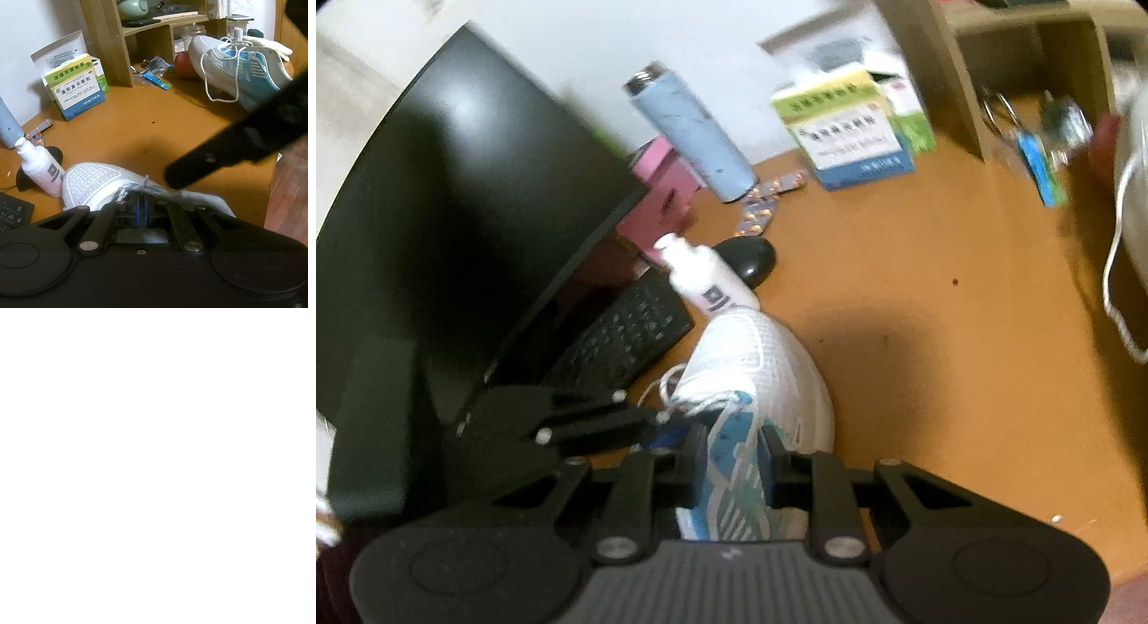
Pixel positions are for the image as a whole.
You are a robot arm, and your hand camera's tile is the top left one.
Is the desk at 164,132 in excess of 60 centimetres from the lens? no
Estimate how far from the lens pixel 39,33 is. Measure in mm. 299 millimetres
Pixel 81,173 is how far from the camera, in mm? 191 millimetres
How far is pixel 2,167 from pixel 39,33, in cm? 35.0 centimetres
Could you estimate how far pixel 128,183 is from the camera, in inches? 6.8 inches
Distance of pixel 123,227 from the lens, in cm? 10.6 centimetres
